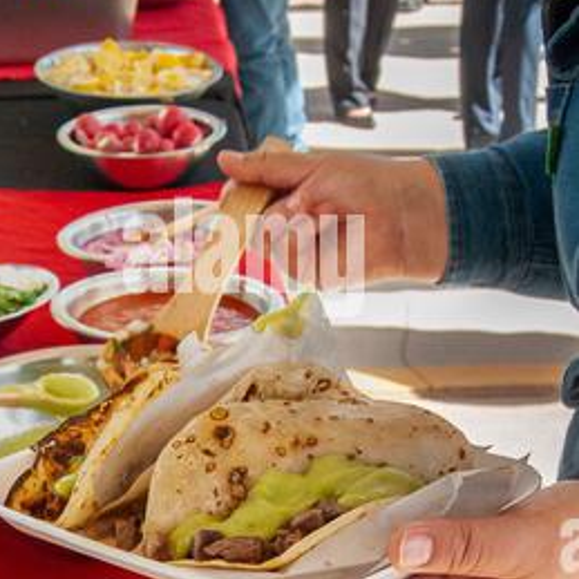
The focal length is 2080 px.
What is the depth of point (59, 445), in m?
1.028
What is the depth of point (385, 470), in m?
0.947
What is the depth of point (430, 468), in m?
0.954
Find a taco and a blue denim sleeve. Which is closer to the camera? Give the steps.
Taco: at (282, 470), depth ~ 95.3 cm
Blue denim sleeve: at (501, 220), depth ~ 130.0 cm
Comparison: 95.3 < 130.0
Closer: taco
